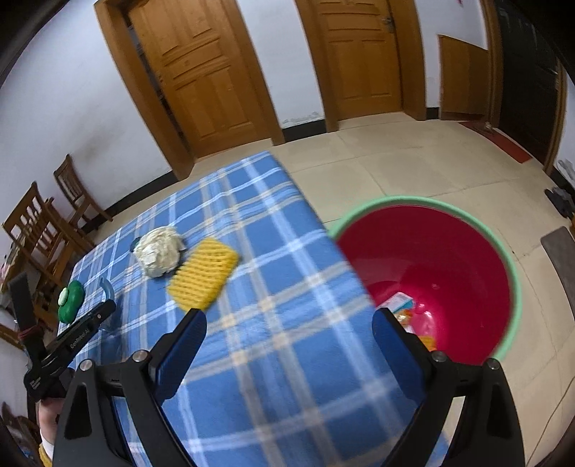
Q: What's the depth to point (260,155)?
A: 37.1 centimeters
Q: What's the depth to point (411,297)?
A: 36.5 centimeters
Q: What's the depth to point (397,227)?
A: 27.8 centimeters
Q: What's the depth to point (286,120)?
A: 147.6 centimeters
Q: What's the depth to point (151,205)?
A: 162.3 centimeters
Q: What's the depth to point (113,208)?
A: 173.7 centimeters
